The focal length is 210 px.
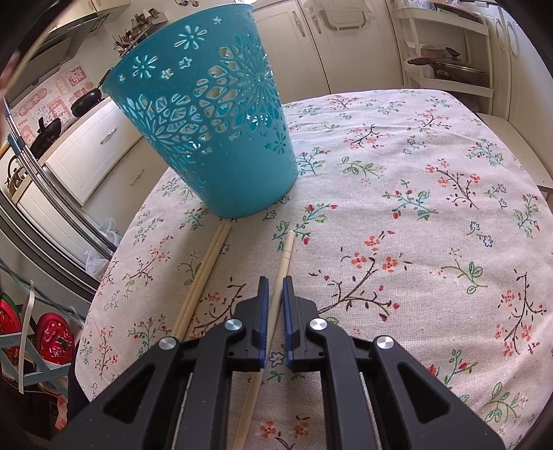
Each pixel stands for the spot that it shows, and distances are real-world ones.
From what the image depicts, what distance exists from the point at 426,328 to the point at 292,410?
0.08 m

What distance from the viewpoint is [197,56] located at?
0.08 m

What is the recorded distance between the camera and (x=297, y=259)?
14.2 centimetres

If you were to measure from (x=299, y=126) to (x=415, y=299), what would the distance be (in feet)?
0.81

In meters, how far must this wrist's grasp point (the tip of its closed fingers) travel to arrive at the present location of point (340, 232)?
0.06

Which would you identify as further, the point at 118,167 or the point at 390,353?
the point at 118,167

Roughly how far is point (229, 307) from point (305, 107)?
0.30 metres

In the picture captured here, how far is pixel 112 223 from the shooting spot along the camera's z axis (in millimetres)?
799

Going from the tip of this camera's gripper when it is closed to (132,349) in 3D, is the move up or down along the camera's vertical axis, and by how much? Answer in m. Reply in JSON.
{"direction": "down", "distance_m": 0.066}

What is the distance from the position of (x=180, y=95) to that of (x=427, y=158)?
0.659 ft

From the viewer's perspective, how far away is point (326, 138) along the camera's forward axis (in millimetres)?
220

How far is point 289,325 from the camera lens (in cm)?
8.2

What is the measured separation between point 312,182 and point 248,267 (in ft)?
0.30

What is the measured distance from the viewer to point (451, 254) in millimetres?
98

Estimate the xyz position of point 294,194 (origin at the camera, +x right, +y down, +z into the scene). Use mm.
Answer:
(16, -32, 181)

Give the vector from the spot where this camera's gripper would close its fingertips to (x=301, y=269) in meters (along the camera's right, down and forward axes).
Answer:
(0.015, -0.012, 0.006)

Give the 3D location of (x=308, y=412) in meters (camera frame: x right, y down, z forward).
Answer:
(0.016, 0.092, 0.078)

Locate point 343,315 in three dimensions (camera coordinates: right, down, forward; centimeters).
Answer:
(3.7, 4.6, 10.7)

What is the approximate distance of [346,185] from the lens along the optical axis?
0.17 metres

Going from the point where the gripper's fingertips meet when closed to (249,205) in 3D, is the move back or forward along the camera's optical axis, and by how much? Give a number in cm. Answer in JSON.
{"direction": "forward", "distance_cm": 4.6}

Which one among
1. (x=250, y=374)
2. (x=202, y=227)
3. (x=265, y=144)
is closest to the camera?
(x=250, y=374)

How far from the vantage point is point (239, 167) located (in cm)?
14.5

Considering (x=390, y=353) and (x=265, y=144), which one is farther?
(x=265, y=144)

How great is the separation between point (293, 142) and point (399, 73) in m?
0.90

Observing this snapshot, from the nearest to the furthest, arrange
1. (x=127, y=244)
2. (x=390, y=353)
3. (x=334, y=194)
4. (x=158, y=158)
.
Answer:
(x=390, y=353)
(x=334, y=194)
(x=127, y=244)
(x=158, y=158)

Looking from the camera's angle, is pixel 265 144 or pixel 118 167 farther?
pixel 118 167

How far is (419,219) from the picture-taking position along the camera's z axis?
0.12 meters
